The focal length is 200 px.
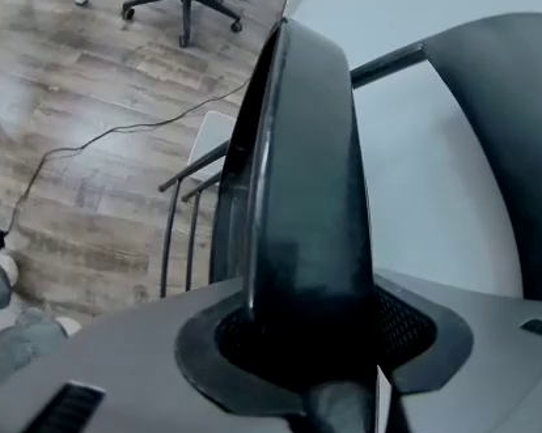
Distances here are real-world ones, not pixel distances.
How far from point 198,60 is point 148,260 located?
0.94m

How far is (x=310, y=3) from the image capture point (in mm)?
601

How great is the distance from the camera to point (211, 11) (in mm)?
869

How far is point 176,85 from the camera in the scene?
2.565 feet

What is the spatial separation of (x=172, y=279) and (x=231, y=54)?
1141mm

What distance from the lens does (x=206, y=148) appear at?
2.432ft

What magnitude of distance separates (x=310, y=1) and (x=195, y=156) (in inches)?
36.77

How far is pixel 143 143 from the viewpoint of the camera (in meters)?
0.72

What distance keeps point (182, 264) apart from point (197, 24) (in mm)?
1259

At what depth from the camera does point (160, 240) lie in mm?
717

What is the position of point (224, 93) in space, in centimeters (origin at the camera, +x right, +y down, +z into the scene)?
(-26.0, -59.4, 88.1)

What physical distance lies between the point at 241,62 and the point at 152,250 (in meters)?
1.03

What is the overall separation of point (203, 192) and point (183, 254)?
0.777ft

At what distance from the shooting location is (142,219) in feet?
2.30

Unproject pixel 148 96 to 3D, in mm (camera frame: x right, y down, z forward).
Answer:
(-560, -480, 730)

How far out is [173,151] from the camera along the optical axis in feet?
2.52

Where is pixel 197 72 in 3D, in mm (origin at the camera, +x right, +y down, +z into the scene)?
(-406, -680, 826)

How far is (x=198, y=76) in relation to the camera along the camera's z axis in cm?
82.7
